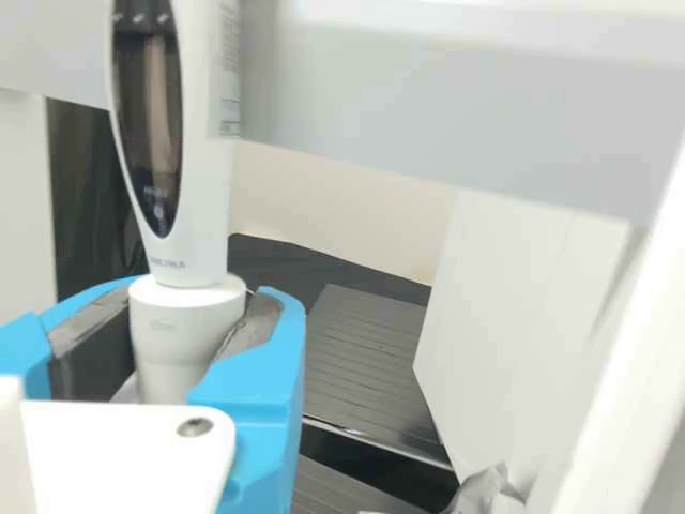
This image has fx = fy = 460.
[request] From this vantage point, how far off is the spot at pixel [353, 317]?
A: 111.6 cm
B: 64.7 cm
[reply] B
[request] What's the distance from my viewpoint to the spot at pixel [615, 396]?
A: 12.9 cm
B: 9.1 cm
[reply] A
[request] Let me know the depth of the spot at pixel [369, 198].
A: 192.3 cm
B: 28.9 cm
C: 102.2 cm
D: 54.3 cm
[reply] C
[request] please estimate depth for the spot at pixel [395, 242]
A: 55.4 cm
B: 103.7 cm
[reply] B
[request] Please report how much more distance separates the camera from the spot at pixel [417, 323] than from the spot at pixel [645, 88].
A: 53.3 cm
B: 93.1 cm
C: 162.5 cm
D: 30.6 cm
[reply] A
